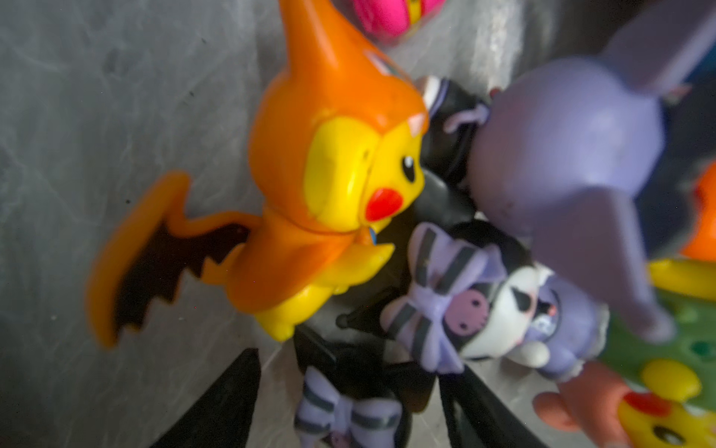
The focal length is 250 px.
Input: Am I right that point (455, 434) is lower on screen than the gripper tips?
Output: yes
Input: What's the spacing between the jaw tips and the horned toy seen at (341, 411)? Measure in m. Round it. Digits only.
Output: 0.02
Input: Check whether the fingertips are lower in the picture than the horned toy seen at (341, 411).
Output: no
